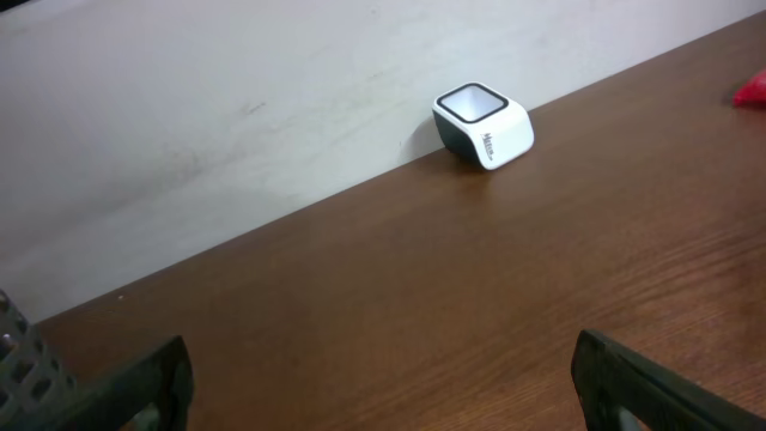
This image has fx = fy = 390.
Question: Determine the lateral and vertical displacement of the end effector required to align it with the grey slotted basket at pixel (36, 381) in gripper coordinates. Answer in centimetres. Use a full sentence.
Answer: The sideways and vertical offset from the gripper's axis to the grey slotted basket at pixel (36, 381) is 28.3 centimeters to the left and 18.6 centimeters down.

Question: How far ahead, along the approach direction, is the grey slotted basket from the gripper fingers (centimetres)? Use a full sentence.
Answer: To be level with the grey slotted basket, the gripper must still advance 15.1 centimeters.

